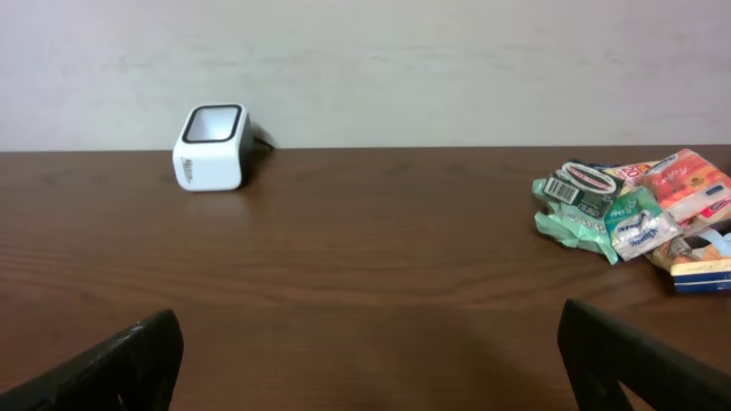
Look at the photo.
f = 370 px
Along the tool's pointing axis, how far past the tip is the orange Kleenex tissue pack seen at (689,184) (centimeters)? 26.0 cm
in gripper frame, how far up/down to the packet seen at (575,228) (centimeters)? Down 10.4 cm
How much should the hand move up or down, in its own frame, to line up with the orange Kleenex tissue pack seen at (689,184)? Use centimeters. Down 5.8 cm
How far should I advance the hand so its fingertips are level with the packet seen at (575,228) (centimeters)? 25.4 cm
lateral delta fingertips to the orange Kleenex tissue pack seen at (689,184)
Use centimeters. Right 31.3 cm
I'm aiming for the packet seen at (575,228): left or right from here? Right
